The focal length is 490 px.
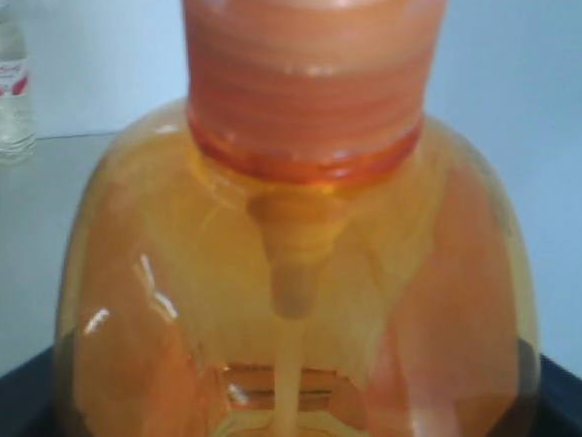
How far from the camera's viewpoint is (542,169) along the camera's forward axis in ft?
1.678

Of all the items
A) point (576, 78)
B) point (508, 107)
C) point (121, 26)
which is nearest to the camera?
point (576, 78)

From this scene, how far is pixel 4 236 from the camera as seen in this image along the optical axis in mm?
579

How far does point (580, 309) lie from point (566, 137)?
16.8 cm

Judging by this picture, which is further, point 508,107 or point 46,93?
point 46,93

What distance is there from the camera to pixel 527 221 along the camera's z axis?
0.532 m

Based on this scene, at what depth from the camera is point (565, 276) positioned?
1.618ft

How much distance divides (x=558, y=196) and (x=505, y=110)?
0.106 meters

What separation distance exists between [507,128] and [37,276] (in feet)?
1.757

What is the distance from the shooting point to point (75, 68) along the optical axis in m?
0.689

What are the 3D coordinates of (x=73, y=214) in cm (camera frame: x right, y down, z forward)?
(-27.6, -0.6, 63.3)

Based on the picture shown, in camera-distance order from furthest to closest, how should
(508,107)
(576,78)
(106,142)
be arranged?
(106,142) > (508,107) > (576,78)

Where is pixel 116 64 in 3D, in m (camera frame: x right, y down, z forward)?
(-0.250, -0.220, 0.701)

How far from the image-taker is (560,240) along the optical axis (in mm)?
497

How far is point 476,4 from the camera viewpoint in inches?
19.92

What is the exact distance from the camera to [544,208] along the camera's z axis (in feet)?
1.687

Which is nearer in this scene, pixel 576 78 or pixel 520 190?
pixel 576 78

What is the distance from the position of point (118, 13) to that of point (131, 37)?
3.7 cm

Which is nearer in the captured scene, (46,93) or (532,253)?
(532,253)

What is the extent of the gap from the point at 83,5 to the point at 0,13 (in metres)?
0.095

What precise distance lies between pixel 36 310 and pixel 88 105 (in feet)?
1.143

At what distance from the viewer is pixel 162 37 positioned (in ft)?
2.229

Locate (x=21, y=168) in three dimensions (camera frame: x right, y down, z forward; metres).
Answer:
(-0.369, -0.069, 0.682)
